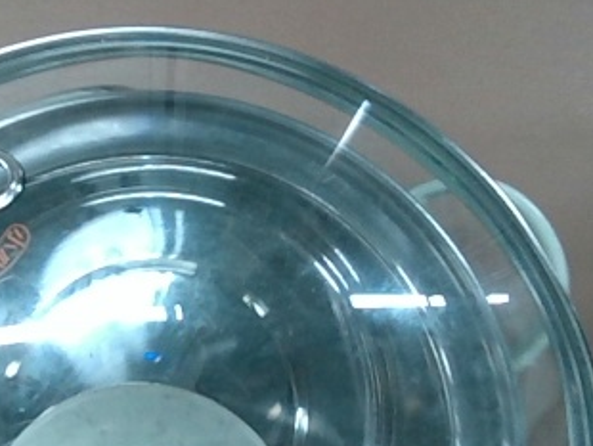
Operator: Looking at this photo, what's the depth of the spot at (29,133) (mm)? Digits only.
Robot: 163
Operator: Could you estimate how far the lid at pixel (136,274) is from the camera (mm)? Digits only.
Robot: 170
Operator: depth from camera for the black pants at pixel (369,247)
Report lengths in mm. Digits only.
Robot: Not in view
